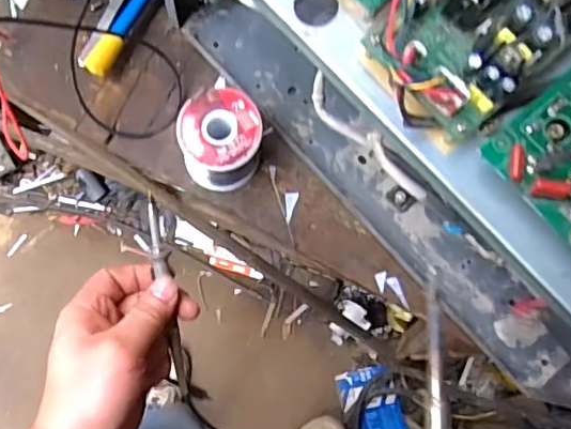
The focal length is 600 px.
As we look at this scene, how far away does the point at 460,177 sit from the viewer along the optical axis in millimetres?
340

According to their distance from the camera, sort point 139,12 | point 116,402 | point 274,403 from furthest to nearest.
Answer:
point 274,403 → point 139,12 → point 116,402

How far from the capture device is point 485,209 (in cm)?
34.0

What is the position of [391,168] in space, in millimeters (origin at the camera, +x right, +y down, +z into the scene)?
(63, -27, 393)

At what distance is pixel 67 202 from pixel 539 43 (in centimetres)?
100.0

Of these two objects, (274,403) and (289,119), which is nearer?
(289,119)

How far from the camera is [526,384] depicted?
0.48 meters

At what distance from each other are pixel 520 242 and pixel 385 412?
870mm

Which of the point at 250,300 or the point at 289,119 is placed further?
the point at 250,300

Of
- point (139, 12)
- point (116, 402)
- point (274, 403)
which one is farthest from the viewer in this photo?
point (274, 403)

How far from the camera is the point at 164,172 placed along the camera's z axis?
0.49 meters

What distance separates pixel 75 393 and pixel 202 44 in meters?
0.30

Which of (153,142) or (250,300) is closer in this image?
(153,142)

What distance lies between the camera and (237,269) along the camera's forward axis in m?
1.17

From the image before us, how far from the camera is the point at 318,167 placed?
49.4cm

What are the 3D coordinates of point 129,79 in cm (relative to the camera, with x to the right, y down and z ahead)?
(-12.9, -10.9, 49.3)

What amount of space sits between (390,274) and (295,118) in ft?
0.48

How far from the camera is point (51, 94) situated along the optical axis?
1.598 ft

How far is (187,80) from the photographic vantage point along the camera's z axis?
501mm

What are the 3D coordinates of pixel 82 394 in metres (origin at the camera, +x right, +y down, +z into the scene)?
(-0.109, 0.097, 0.305)

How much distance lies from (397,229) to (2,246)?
0.92 meters

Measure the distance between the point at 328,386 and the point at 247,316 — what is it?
8.03 inches

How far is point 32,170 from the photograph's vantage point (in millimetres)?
1125
